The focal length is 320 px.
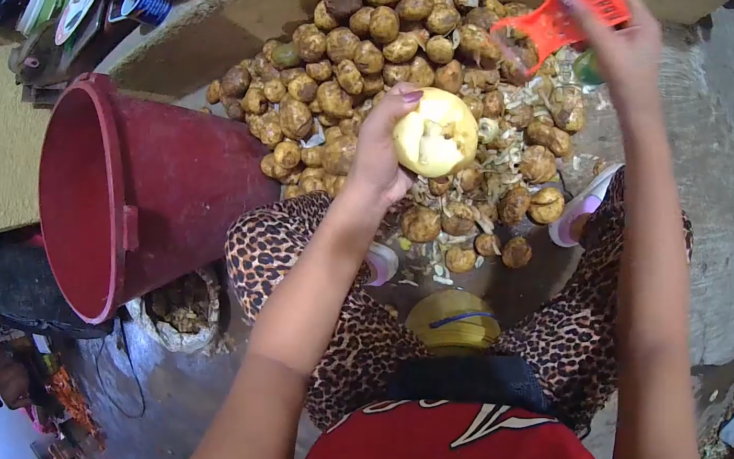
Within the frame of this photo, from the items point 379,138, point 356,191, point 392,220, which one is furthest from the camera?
point 392,220

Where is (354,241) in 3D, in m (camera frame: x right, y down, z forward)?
(-0.011, 0.011, 0.303)

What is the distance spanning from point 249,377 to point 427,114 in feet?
0.923

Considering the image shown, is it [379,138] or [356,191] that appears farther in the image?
[356,191]

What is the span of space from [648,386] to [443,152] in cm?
27.0

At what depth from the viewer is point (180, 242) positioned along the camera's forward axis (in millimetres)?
502

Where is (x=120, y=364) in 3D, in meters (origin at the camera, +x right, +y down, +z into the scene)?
(-1.230, 0.652, 1.149)

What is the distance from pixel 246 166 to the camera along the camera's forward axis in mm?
673

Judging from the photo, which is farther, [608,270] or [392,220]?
[392,220]

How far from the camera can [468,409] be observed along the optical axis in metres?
0.248

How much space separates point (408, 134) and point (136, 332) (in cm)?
142.5

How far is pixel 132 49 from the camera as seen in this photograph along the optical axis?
51.1 cm

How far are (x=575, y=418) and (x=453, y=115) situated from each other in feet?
1.249

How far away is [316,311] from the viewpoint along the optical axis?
0.303 metres

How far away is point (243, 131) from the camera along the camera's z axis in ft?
2.321

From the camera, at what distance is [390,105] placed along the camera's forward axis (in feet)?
0.805

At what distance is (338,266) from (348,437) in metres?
0.157

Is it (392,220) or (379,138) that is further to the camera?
(392,220)

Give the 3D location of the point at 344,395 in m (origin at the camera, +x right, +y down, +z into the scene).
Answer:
(-0.030, 0.209, 0.372)

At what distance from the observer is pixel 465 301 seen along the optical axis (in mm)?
708

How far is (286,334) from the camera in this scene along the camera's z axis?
0.964 feet

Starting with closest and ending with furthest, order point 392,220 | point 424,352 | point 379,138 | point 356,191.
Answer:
point 379,138 < point 356,191 < point 424,352 < point 392,220

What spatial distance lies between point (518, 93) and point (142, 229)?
750mm
